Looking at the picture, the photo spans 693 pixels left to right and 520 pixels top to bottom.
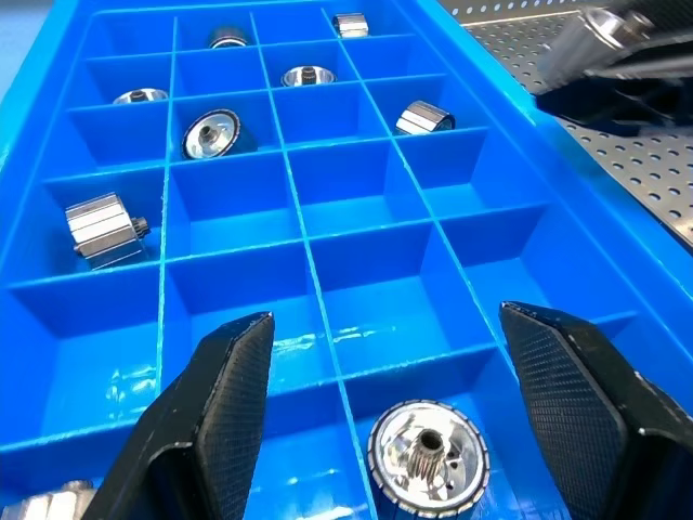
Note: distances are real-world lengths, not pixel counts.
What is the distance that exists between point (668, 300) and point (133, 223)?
0.208m

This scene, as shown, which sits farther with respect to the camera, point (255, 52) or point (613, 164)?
point (613, 164)

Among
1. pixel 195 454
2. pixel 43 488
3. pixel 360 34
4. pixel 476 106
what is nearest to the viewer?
pixel 195 454

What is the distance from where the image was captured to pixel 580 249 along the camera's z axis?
0.166 m

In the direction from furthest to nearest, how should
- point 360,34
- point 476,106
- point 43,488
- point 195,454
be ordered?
point 360,34
point 476,106
point 43,488
point 195,454

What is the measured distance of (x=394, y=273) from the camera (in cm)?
20.2

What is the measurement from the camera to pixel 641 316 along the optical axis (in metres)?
0.138

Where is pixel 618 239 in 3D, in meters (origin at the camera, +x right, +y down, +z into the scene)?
(0.096, -0.010, 0.147)

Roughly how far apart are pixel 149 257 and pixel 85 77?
12.0 cm

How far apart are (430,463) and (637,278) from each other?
9.2 centimetres

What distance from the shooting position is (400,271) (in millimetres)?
201

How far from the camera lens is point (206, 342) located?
3.19 inches

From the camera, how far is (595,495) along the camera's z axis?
0.068 meters

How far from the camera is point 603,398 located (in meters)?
0.066

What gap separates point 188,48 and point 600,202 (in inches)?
10.58

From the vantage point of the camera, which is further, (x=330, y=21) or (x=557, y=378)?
(x=330, y=21)

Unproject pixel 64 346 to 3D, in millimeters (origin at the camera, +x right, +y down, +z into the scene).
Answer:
(-117, 33, 175)

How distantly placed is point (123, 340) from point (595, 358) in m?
0.174

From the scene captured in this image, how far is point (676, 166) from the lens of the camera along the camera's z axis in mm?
335

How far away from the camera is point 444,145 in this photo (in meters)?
0.218

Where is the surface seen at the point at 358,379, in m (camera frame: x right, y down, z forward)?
(0.004, 0.037, 0.138)
